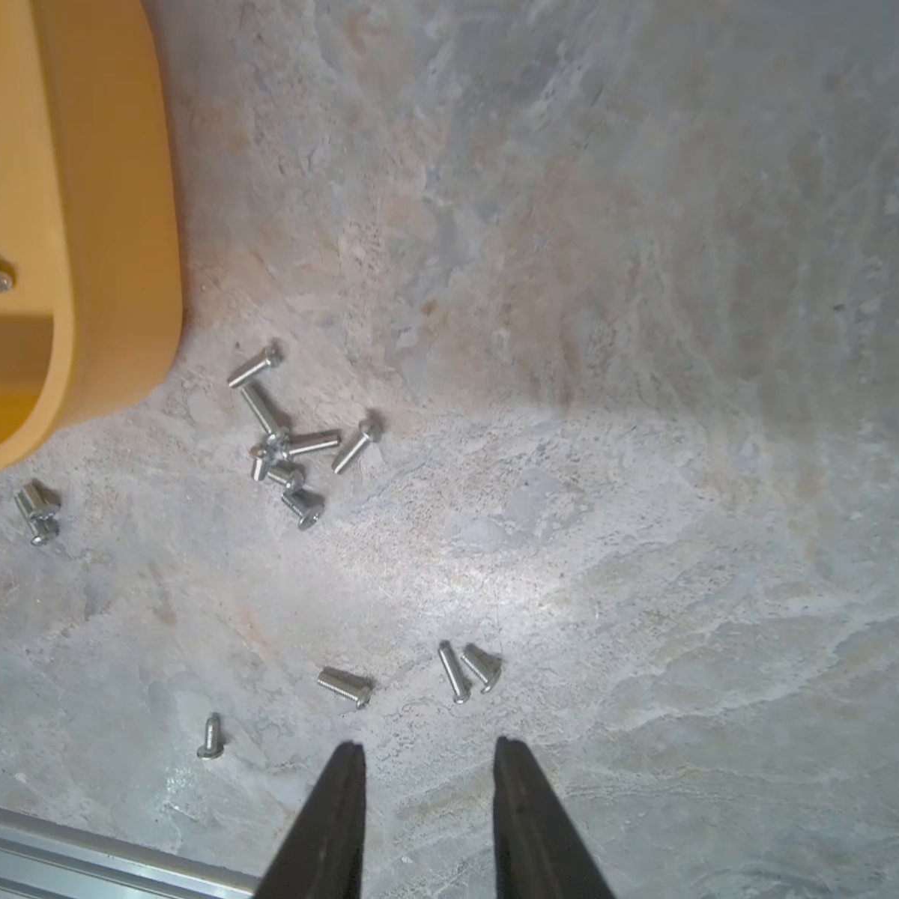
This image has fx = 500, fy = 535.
Determine the left-right offset of the short screw located at (x=338, y=682) from the fingertips. In millimeters, please. Count right as positive.
-40

would 200 millimetres of forward travel leave the gripper short of the stray screw located at (x=443, y=650)
Yes or no?
no

Exercise: find the lateral displacement from the fingertips to the stray screw located at (x=443, y=650). In millimeters, please. Positive means right.
4

How far does the hand have to reach forward to get level with the short screw located at (x=338, y=682), in millimeters?
95

